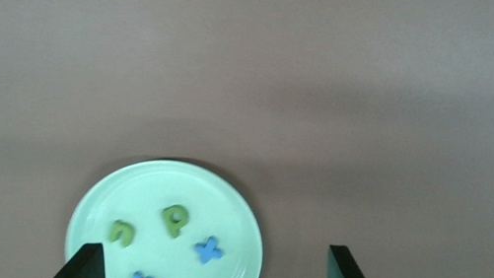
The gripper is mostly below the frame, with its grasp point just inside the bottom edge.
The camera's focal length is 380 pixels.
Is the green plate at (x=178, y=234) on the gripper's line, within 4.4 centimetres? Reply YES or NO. NO
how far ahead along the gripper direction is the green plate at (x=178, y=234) about 23.7 centimetres
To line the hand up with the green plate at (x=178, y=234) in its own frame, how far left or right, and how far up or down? 5.5 centimetres to the left; 7.8 centimetres down
